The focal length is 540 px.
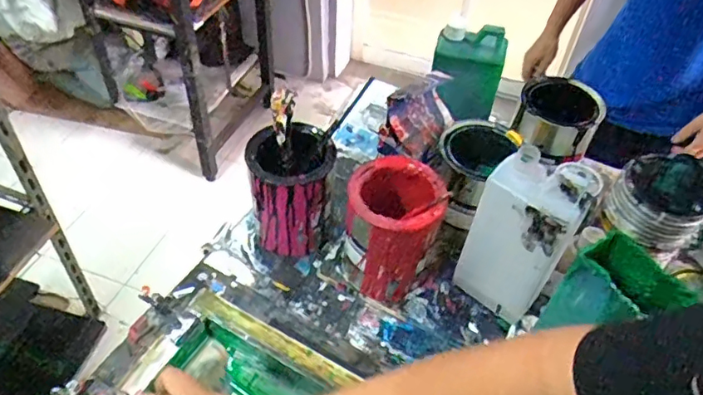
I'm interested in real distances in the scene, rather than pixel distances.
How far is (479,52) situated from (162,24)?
1.185 m

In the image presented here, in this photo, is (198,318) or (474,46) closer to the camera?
(198,318)

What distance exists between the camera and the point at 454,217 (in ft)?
2.188

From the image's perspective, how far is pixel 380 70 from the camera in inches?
100.28

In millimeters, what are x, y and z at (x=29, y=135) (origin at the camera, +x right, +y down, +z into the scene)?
(-1218, -234, 2043)

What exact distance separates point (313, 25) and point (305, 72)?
216mm

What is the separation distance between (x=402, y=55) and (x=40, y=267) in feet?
5.525

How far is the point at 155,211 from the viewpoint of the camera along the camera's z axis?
83.86 inches

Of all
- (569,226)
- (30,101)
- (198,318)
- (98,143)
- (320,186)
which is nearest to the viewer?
(569,226)

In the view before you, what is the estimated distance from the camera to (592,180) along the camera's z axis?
0.690m

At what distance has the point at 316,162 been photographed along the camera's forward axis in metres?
0.688

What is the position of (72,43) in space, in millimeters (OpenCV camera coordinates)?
(-1001, -553, 1937)

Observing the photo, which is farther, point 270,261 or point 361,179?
point 270,261

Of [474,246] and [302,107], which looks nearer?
[474,246]

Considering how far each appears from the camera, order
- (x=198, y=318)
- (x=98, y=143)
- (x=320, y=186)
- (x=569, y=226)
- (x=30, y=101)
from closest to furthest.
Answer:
(x=569, y=226) → (x=198, y=318) → (x=320, y=186) → (x=98, y=143) → (x=30, y=101)

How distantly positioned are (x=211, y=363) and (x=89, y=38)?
5.732 ft

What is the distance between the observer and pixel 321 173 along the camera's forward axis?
0.688m

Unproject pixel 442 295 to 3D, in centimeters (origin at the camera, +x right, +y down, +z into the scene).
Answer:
(11.4, 12.3, 67.8)

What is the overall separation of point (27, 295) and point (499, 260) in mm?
1517

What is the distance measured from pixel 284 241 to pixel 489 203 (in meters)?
0.275

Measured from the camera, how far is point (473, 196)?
671mm

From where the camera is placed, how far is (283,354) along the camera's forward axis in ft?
1.935

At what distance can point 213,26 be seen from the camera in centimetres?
179.4
